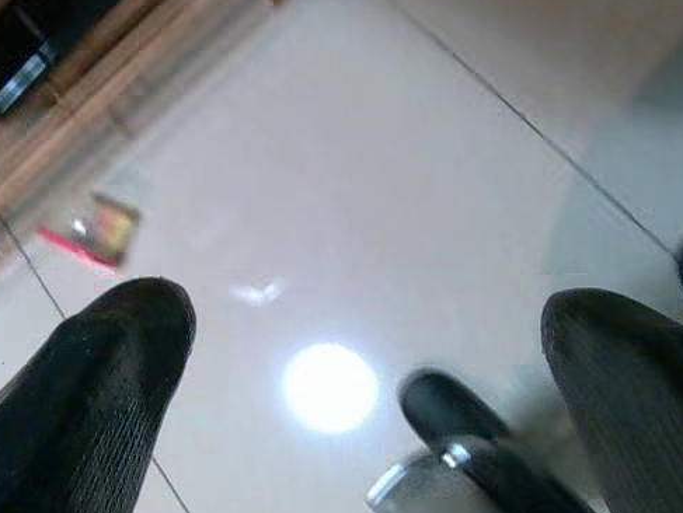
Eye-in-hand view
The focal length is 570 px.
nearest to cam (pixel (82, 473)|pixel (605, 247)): pixel (82, 473)
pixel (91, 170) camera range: 71.2 centimetres
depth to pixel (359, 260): 67.6 centimetres
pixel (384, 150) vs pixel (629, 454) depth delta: 60.5 centimetres
